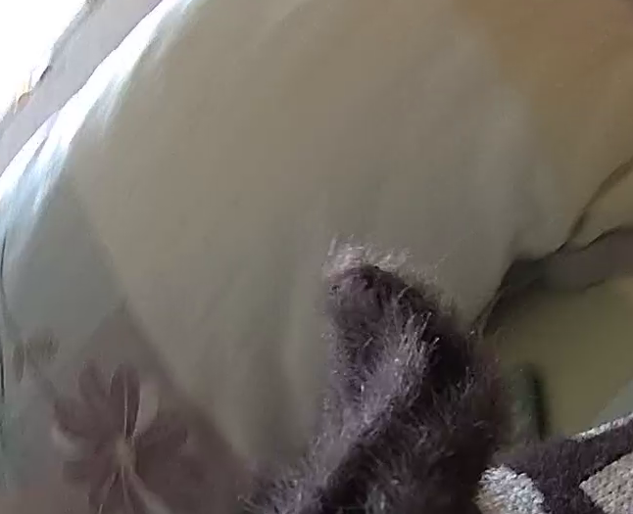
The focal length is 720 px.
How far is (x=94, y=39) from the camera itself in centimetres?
213.7

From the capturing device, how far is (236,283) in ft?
1.160

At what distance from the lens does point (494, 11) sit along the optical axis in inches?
12.30

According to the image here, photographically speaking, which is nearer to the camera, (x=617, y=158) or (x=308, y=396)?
(x=617, y=158)

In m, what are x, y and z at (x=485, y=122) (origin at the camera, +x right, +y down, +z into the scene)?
(0.072, -0.060, 0.308)

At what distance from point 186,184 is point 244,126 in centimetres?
4.1

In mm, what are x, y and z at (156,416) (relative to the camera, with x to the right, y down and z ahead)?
(-89, 85, 387)

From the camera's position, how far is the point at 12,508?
0.431 metres

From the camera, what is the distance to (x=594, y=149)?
0.300 meters

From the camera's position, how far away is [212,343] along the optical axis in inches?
14.39

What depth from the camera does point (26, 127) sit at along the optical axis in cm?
220.0

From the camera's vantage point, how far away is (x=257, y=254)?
34.7cm

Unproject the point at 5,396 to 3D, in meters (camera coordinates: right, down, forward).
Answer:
(-0.195, 0.078, 0.416)

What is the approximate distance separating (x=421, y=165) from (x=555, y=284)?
88mm

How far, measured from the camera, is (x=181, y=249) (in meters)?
0.359

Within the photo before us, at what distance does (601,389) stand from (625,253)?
0.069m

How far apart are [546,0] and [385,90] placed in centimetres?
8.8

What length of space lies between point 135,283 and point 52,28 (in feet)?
6.647

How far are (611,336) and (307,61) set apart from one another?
185mm
